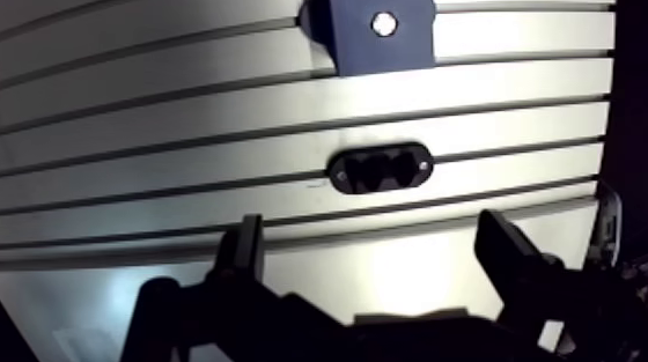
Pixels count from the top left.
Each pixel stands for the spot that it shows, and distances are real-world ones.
Q: Kindly provide the distance between the spot at (540, 47) and the spot at (118, 89).
A: 41.1 centimetres
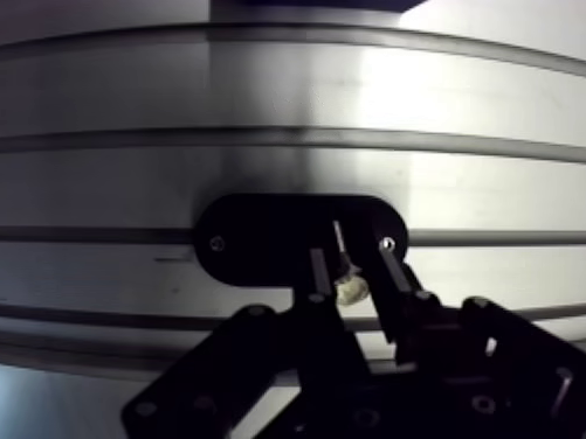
Q: Kindly provide the distance between the spot at (378, 143) and the spot at (449, 256).
A: 7.2 centimetres
